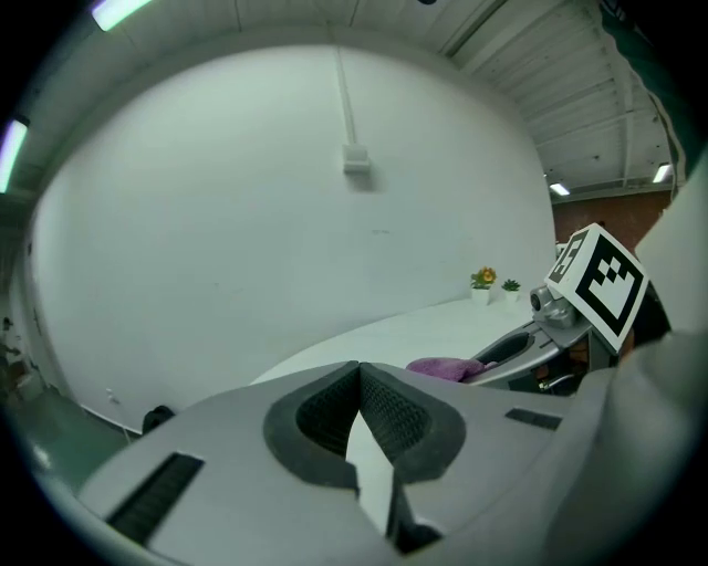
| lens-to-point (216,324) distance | 47.3 cm. |
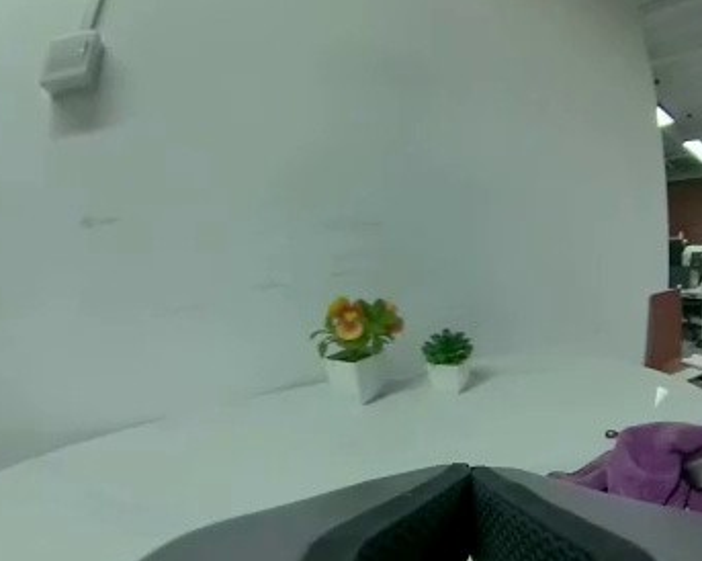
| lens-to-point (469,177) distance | 62.8 cm. |
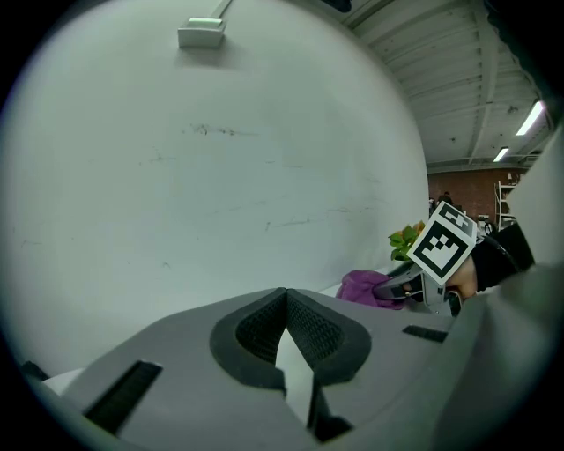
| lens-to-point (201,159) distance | 16.0 cm. |
